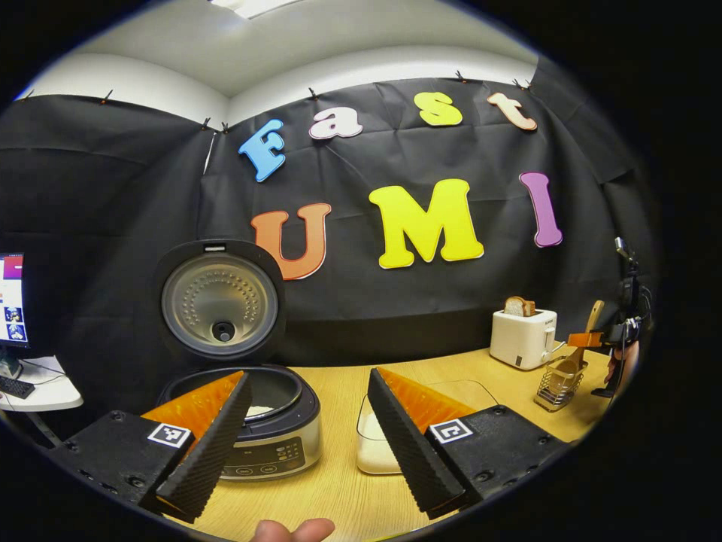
1. Depth comparison between the rice cooker at (276, 425) and point (283, 143): which is farther?
A: point (283, 143)
B: the rice cooker at (276, 425)
A: point (283, 143)
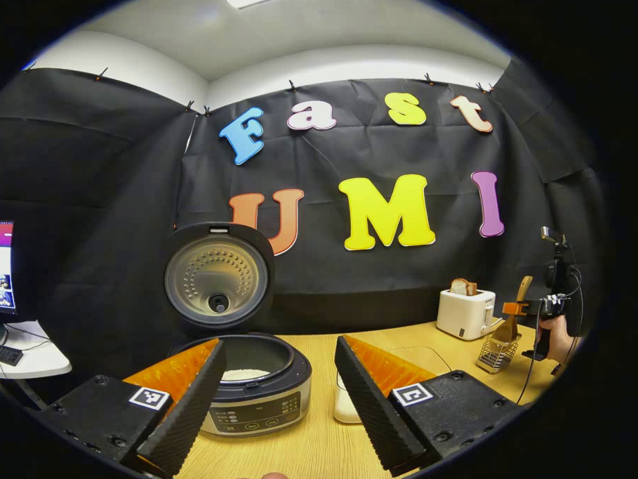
2. Depth comparison between the cooker at (255, 385) and the toaster at (465, 312): which is farther?
A: the cooker
B: the toaster
B: the toaster
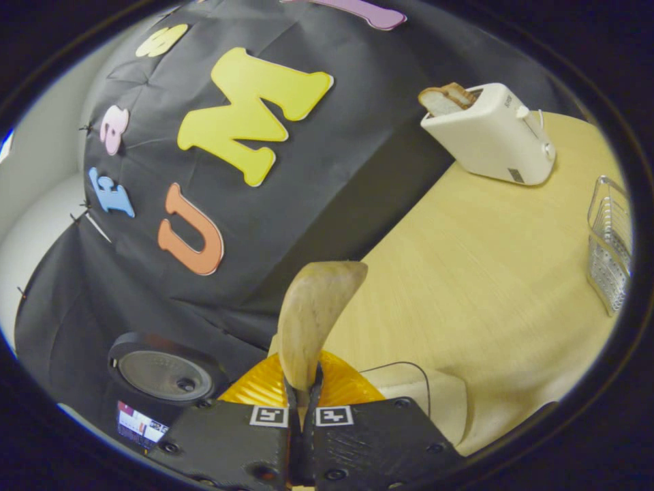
3. Depth comparison between point (291, 237) and point (445, 356): which is farther?
A: point (291, 237)
B: point (445, 356)
A: point (291, 237)
